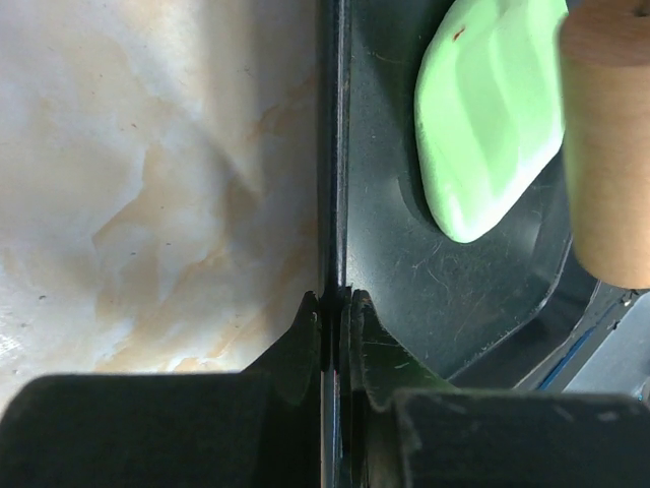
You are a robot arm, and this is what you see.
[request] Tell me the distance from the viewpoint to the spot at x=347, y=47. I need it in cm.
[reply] 12.7 centimetres
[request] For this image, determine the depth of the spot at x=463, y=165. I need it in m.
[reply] 0.164 metres
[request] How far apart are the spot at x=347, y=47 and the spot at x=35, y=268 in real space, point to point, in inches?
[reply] 4.0 inches
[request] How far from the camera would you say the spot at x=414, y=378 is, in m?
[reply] 0.081 metres
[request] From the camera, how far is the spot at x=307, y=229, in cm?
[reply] 15.2 centimetres
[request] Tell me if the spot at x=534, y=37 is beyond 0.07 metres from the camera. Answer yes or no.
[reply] yes
